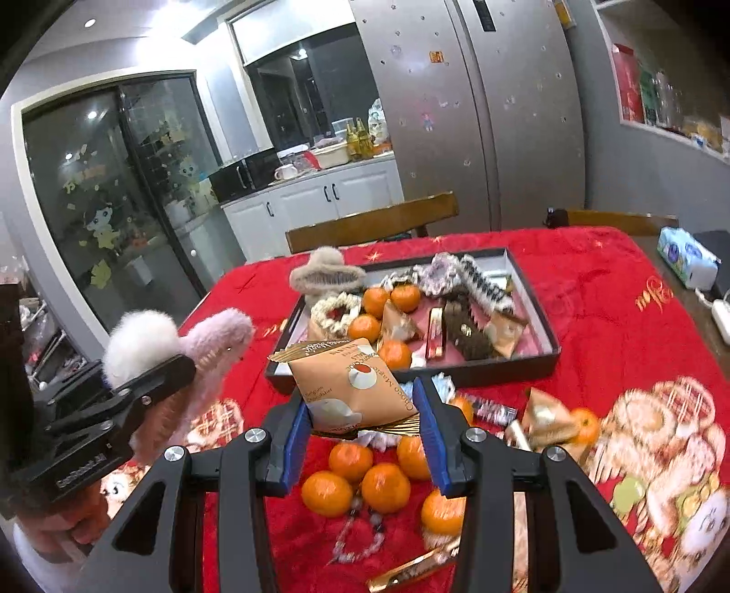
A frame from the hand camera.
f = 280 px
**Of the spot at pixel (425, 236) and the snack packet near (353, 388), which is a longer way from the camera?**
spot at pixel (425, 236)

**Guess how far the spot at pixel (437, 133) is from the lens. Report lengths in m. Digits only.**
0.962

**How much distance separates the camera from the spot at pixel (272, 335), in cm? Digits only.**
40.8

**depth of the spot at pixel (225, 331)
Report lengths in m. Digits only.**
0.148

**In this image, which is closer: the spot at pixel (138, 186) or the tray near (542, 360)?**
tray near (542, 360)

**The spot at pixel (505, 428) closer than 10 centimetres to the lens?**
no

